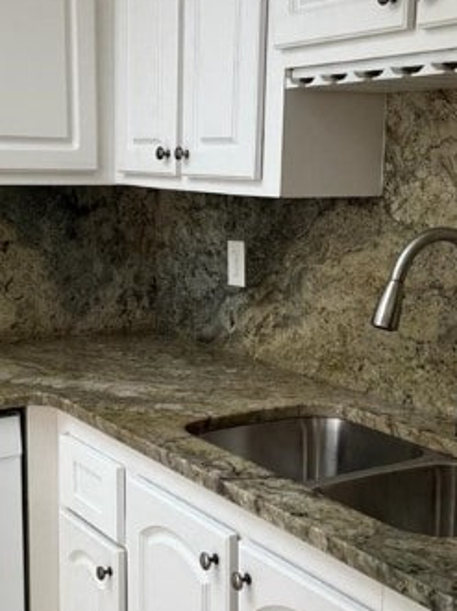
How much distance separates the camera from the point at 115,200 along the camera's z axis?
9.50 ft

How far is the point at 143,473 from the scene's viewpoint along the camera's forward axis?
1891 mm

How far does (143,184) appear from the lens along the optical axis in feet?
7.87

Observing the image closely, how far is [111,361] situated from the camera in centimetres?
253

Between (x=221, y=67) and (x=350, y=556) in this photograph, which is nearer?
(x=350, y=556)

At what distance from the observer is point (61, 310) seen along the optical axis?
2838 mm

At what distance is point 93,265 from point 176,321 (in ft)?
0.98

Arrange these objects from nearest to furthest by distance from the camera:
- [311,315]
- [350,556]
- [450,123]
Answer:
1. [350,556]
2. [450,123]
3. [311,315]

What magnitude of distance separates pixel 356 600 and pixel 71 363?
1.31 meters

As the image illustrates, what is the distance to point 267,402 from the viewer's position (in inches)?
83.2

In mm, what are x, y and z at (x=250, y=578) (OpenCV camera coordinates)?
(37, 452, 1575)

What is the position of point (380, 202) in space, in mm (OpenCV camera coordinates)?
(333, -224, 2134)

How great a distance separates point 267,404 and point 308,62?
2.38 ft

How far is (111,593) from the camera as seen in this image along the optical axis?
6.66 ft

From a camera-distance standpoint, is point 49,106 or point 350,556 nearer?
point 350,556

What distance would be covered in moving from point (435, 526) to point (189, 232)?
1278 mm

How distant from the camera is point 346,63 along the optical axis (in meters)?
1.75

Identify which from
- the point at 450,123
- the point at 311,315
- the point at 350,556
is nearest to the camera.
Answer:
the point at 350,556

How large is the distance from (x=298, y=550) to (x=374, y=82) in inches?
34.5

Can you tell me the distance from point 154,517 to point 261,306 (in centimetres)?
81

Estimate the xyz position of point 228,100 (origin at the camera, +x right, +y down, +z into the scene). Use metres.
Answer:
(0.00, -0.43, 2.05)

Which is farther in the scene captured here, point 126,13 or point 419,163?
point 126,13

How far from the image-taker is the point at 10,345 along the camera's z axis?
273 cm
